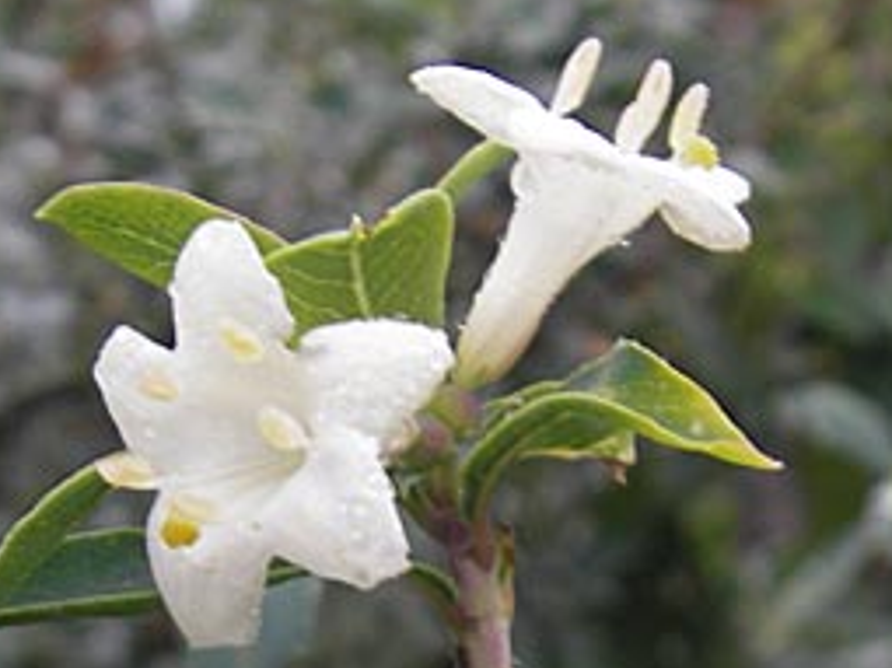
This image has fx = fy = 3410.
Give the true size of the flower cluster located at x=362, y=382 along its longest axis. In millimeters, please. 41 millimetres
